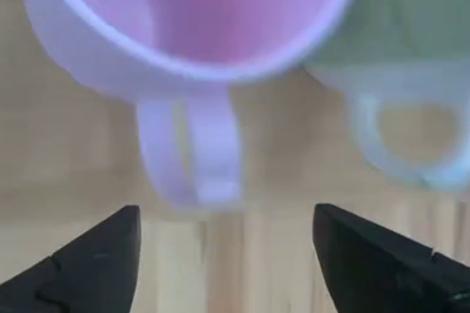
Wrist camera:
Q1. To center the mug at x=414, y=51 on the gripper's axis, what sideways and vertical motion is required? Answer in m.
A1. Shift 0.064 meters right and 0.040 meters up.

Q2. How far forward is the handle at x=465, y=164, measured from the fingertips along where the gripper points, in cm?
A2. Roughly 3.0 centimeters.

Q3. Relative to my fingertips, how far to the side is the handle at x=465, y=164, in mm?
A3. 85 millimeters right, more or less.

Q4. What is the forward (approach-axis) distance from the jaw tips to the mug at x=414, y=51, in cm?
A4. 3.7 centimeters forward.

